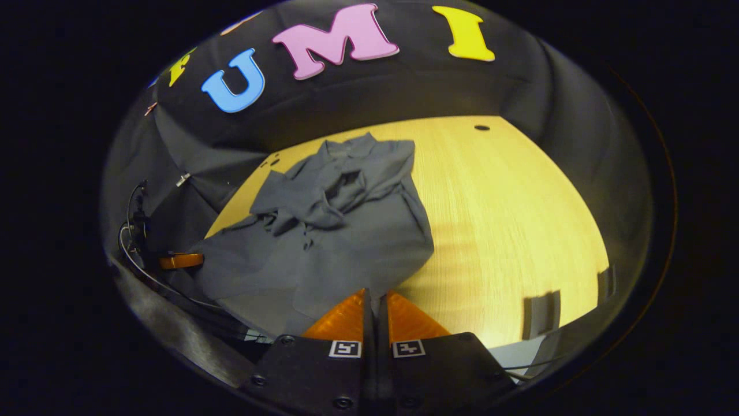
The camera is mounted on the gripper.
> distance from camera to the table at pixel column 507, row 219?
0.247 meters
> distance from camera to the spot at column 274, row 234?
0.309 meters
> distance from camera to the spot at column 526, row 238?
0.211 meters
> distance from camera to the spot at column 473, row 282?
0.201 meters
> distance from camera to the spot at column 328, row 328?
0.088 meters
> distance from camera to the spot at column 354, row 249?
0.253 meters
